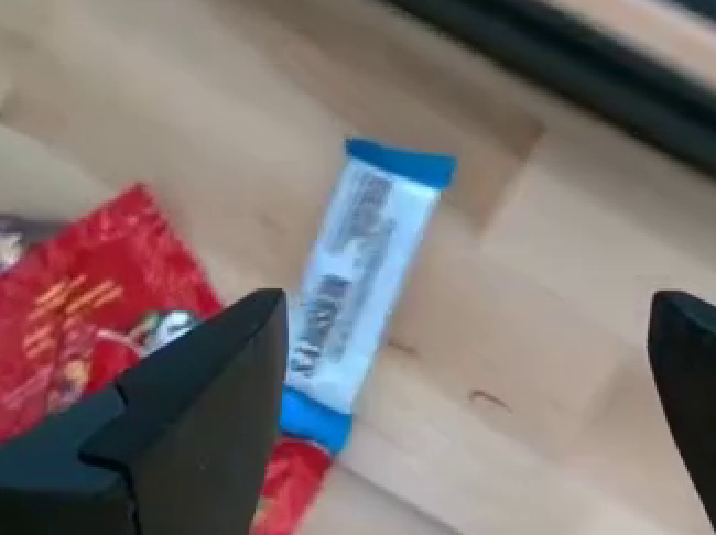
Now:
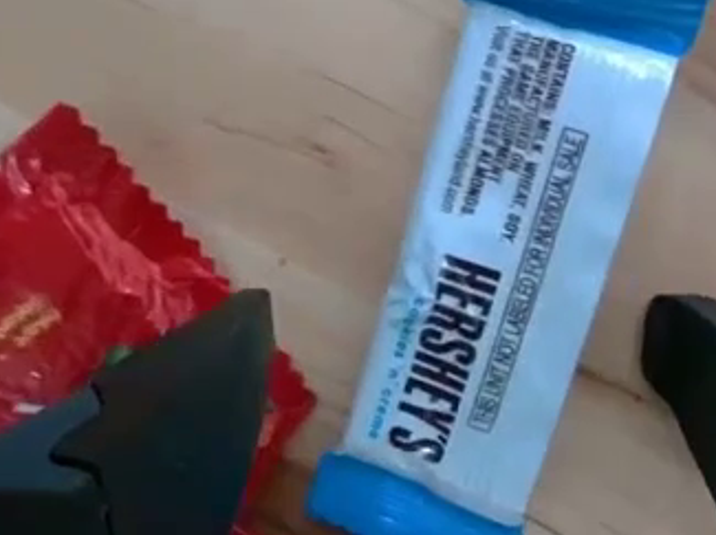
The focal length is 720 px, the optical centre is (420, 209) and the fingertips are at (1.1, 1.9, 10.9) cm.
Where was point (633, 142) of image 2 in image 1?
[417, 226]
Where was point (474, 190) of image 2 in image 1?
[344, 244]
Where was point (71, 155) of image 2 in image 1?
[138, 210]
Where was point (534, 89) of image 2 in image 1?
[376, 199]
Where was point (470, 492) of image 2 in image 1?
[326, 395]
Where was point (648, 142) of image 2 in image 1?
[424, 226]
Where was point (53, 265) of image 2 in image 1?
[120, 267]
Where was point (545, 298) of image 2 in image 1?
[369, 297]
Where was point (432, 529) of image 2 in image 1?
[303, 417]
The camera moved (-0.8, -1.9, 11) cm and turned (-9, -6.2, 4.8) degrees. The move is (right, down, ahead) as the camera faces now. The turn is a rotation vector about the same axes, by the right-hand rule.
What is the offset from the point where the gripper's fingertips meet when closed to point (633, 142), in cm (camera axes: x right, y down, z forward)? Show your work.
In image 1: (417, 226)
Lens distortion: small
Corrected for the turn = (417, 226) rotated by (9, 6.2, -4.8) degrees = (492, 109)
Disparity in x = 492 - 633 = -141 px
Pixels from centre = 492 - 420 = 72 px
Depth = (focal length * move right - pixels from centre * move ahead) / disparity = (720 * (-0.8) - 72 * 11) / (-141) = (-576 - 792) / (-141) = -1368 / (-141) = 9.7 cm
Right of the camera = (x - centre x) * depth / focal length = (633 - 420) * 9.7 / 720 = 2.9 cm
Down from the camera = (y - centre y) * depth / focal length = (142 - 209) * 9.7 / 720 = -0.9 cm
Offset = (right, down, depth) - fingertips = (2.9, -0.9, 9.7) - (1.1, 1.9, 10.9) = (1.8, -2.8, -1.2) cm
If I closed now, would that point be between the fingertips? no
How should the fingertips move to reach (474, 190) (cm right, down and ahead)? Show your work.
In image 1: (344, 244)
Lens distortion: small
Corrected for the turn = (344, 244) rotated by (9, 6.2, -4.8) degrees = (421, 134)
Disparity in y = 134 - 190 = -56 px
Pixels from centre = 134 - 209 = -75 px
Depth = (focal length * move down - pixels from centre * move ahead) / disparity = (720 * (-1.9) - (-75) * 11) / (-56) = (-1368 - (-825)) / (-56) = -543 / (-56) = 9.7 cm
Right of the camera = (x - centre x) * depth / focal length = (474 - 420) * 9.7 / 720 = 0.7 cm
Down from the camera = (y - centre y) * depth / focal length = (190 - 209) * 9.7 / 720 = -0.3 cm
Offset = (right, down, depth) - fingertips = (0.7, -0.3, 9.7) - (1.1, 1.9, 10.9) = (-0.4, -2.2, -1.2) cm
If I closed now, would that point be between the fingertips? no
